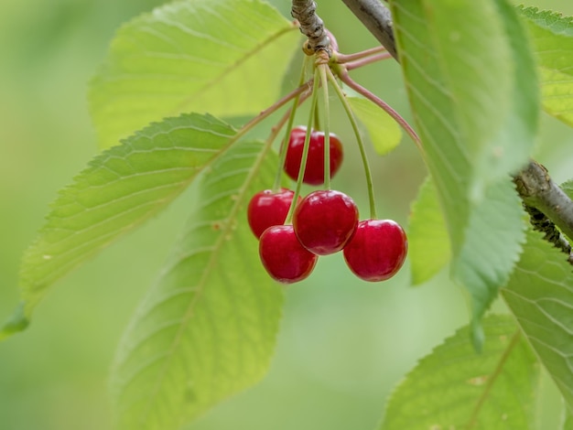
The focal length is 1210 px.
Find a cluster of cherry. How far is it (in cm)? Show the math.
Location: (320, 221)
Endpoints: (264, 190), (392, 274)
Size in the image = √((392 - 264)² + (274 - 190)²) = 153 px
True size ≈ 4.8 cm
Distance = focal length × true size / size in the image = 1210 × 4.8 / 153 = 38.0 cm
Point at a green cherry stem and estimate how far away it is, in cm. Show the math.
Location: (305, 145)
Endpoints: (290, 222), (318, 70)
Size in the image = √((318 - 290)² + (222 - 70)²) = 155 px
True size ≈ 4.8 cm
Distance = focal length × true size / size in the image = 1210 × 4.8 / 155 = 37.5 cm
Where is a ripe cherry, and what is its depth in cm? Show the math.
Location: (376, 250)
Endpoints: (356, 274), (398, 224)
Size in the image = √((398 - 356)² + (274 - 224)²) = 65 px
True size ≈ 2.1 cm
Distance = focal length × true size / size in the image = 1210 × 2.1 / 65 = 39.1 cm
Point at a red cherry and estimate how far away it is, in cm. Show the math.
Location: (325, 221)
Endpoints: (302, 244), (349, 197)
Size in the image = √((349 - 302)² + (244 - 197)²) = 66 px
True size ≈ 2.0 cm
Distance = focal length × true size / size in the image = 1210 × 2.0 / 66 = 36.7 cm
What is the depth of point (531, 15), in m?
0.383
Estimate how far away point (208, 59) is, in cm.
48.5
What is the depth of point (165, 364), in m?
0.490
